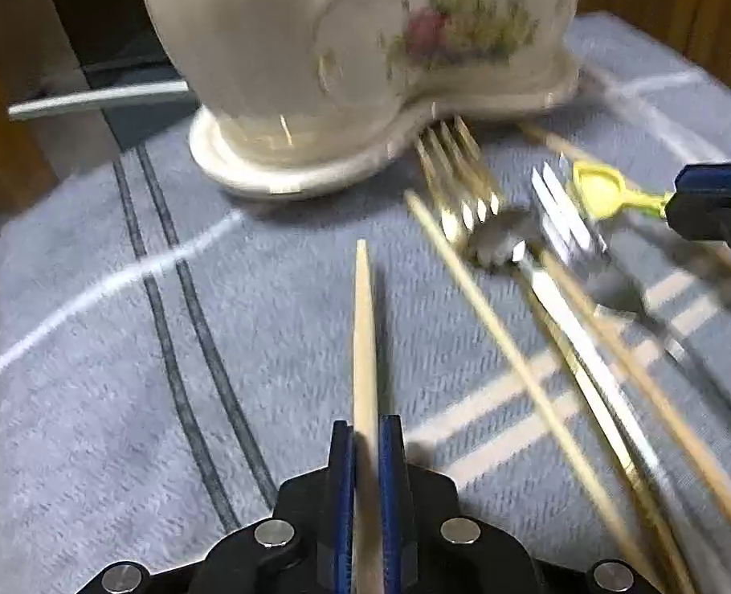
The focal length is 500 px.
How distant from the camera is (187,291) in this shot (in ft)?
0.577

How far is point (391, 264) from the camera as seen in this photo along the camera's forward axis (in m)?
0.175

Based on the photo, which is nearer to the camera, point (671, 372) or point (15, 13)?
point (671, 372)

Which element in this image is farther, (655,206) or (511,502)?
(655,206)

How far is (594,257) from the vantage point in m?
0.166

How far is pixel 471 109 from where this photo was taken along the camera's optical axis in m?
0.192

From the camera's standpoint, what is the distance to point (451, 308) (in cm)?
16.1

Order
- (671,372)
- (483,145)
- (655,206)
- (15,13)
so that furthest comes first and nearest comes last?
(15,13)
(483,145)
(655,206)
(671,372)

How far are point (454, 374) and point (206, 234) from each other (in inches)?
4.44

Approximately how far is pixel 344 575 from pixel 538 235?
0.136 m

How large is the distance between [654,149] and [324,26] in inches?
6.56

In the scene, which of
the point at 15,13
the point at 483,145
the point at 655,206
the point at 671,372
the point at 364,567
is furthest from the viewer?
the point at 15,13

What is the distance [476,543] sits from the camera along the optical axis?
0.071m

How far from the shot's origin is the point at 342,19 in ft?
0.422

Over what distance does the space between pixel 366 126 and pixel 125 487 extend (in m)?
0.148

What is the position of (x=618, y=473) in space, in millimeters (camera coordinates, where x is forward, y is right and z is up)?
(122, 73, -50)

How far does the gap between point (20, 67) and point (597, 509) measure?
811mm

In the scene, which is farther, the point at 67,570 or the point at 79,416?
the point at 79,416

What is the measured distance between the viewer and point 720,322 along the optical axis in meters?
0.145

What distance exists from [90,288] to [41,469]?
0.077 metres

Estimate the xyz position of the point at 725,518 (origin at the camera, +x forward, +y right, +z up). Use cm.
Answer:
(10.7, 10.7, -6.5)

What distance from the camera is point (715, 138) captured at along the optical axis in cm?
20.5

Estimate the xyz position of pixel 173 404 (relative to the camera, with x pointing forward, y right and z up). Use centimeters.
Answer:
(14.9, -6.2, -3.4)
